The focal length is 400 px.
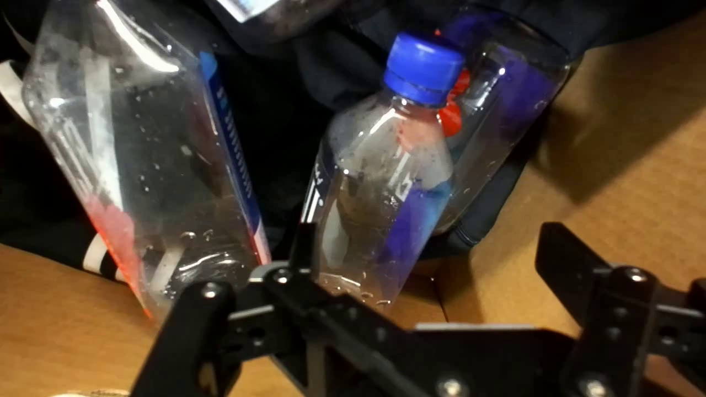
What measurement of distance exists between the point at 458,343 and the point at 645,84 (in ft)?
0.62

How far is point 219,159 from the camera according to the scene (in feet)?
0.55

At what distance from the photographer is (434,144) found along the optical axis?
18.6 cm

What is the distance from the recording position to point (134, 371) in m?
0.19

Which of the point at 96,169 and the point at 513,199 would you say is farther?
the point at 513,199

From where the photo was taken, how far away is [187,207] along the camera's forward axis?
0.561ft

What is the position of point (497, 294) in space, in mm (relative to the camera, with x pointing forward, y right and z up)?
(280, 98, -65)

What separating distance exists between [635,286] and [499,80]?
0.14m

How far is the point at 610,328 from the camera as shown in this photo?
0.289 ft

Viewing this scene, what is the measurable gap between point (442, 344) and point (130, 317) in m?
0.20

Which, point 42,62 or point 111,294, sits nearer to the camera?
point 42,62

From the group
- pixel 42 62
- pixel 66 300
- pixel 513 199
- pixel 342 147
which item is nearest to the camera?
pixel 42 62

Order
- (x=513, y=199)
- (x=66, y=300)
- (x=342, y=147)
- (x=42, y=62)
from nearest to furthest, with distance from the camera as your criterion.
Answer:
(x=42, y=62)
(x=342, y=147)
(x=66, y=300)
(x=513, y=199)

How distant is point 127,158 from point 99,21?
0.05m

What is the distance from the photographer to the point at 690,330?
11.1 centimetres

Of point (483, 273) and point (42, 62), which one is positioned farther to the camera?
point (483, 273)

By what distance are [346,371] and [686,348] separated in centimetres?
9.5

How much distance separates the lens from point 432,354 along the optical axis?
7.7 cm

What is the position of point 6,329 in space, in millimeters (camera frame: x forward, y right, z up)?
(189, -163, -61)

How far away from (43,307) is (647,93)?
32.3 cm

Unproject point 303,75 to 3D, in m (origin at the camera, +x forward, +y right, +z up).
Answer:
(0.195, -0.025, 0.060)

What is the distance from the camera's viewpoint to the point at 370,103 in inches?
7.35

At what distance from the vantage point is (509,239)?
283 mm
